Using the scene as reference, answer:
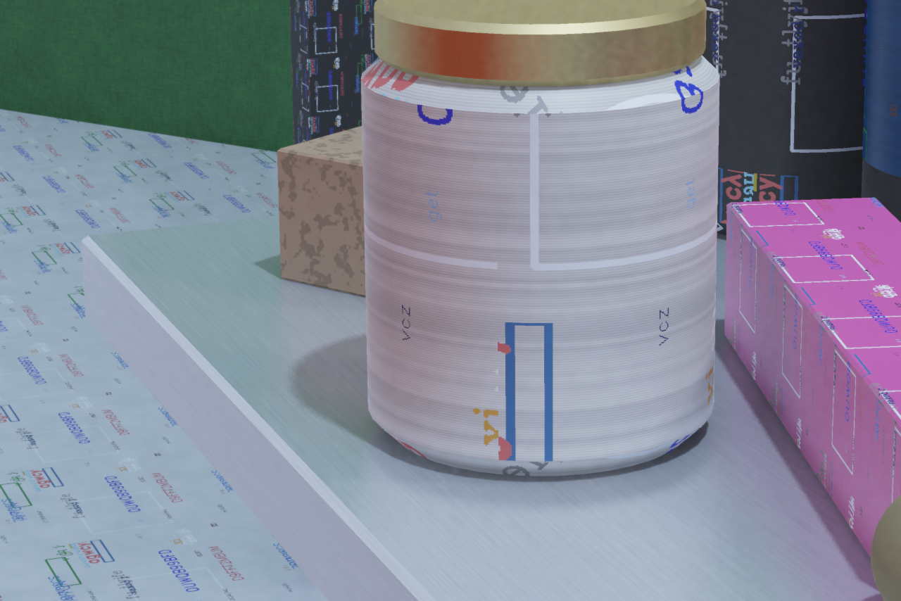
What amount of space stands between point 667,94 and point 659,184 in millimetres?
21

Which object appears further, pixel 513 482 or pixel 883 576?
pixel 513 482

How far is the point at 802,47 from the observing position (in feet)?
2.706

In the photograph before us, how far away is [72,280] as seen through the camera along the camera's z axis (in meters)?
3.731

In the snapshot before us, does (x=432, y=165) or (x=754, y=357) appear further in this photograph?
(x=754, y=357)

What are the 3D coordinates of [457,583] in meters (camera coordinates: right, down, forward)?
(0.002, 0.062, 0.582)

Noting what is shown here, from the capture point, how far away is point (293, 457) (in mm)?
664

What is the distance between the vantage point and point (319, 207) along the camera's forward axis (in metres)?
0.799

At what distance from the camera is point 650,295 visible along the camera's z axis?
635 mm

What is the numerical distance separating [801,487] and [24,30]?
4.231 metres

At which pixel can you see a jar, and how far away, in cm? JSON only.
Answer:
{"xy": [540, 231], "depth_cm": 62.2}

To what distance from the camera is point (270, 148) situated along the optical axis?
4.482 meters

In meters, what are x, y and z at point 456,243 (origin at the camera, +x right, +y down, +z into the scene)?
(0.001, -0.014, 0.629)

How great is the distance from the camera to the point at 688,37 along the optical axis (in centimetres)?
63.3

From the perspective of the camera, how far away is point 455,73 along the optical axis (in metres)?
0.621

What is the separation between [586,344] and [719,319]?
0.483 feet
